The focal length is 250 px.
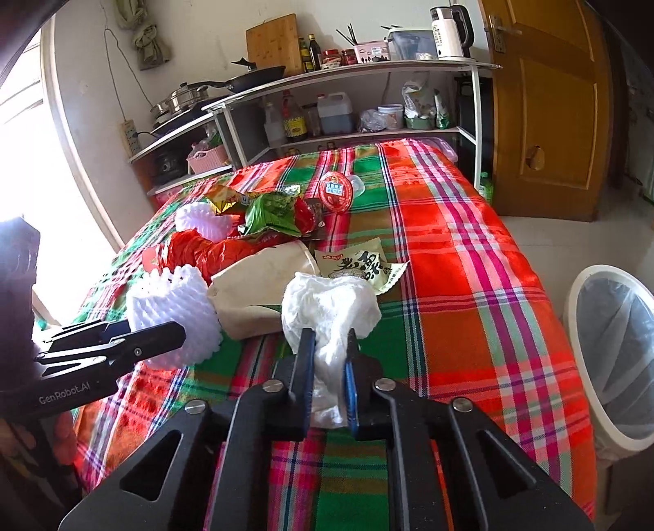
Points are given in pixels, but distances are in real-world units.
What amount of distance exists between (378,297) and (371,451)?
10.2cm

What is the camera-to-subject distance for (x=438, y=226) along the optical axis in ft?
0.69

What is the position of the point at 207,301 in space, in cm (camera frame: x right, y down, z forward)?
(-7.7, 1.8, 15.2)

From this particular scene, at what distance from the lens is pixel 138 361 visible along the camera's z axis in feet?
0.37

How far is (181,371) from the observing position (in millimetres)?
156

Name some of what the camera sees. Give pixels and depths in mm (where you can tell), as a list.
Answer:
- crumpled white plastic bag (331, 315): 117 mm
- white bin (612, 360)

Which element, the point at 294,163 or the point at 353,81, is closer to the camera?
the point at 294,163

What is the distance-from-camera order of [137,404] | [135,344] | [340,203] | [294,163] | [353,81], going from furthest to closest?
[353,81]
[294,163]
[340,203]
[137,404]
[135,344]

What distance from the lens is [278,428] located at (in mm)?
63

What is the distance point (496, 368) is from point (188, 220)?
302 millimetres

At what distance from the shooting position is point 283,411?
2.71 inches

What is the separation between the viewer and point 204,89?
3.065 feet

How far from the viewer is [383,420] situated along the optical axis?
65 mm

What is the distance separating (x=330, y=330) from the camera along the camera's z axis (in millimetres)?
113

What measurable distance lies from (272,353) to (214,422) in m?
0.09

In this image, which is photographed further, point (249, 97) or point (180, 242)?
point (249, 97)

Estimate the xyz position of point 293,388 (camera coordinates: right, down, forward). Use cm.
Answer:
(-1.1, 3.8, 7.8)

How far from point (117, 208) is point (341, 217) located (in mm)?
1443
